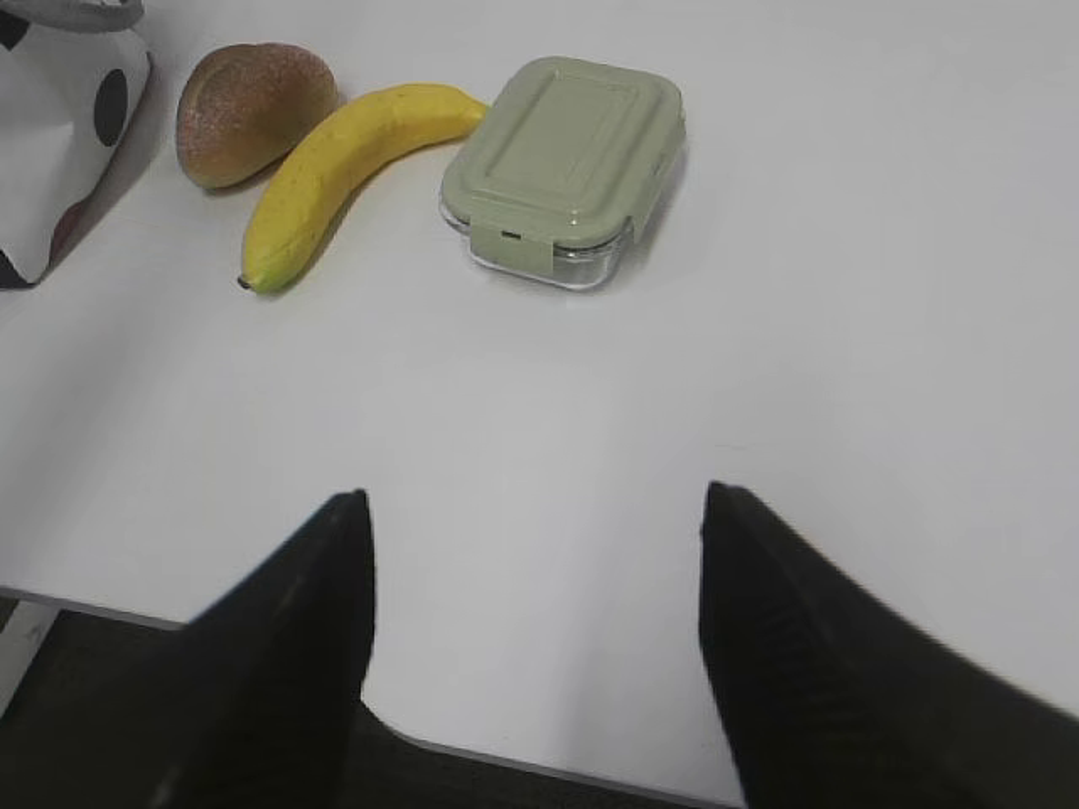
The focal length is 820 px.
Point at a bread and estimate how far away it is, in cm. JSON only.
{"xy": [253, 100], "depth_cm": 48.3}
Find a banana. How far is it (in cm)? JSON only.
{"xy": [383, 125], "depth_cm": 50.3}
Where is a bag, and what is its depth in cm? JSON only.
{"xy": [73, 63], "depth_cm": 47.7}
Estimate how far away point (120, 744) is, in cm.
6.3
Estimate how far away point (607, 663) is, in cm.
33.3
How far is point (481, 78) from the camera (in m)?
0.570
